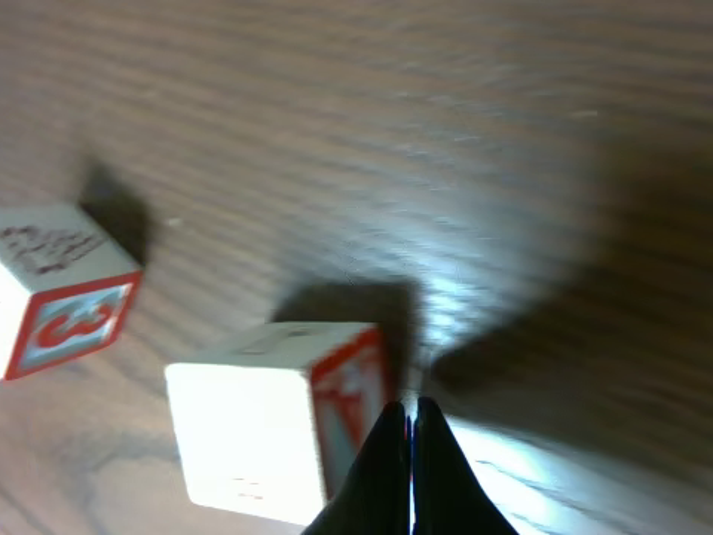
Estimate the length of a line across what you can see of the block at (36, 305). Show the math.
True size ≈ 4.2 cm
Endpoints: (31, 206), (40, 369)
Size in the image = sqrt((40 - 31)^2 + (369 - 206)^2) = 163 px
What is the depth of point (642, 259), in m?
0.084
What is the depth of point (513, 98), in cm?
8.7
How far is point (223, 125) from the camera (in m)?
0.112
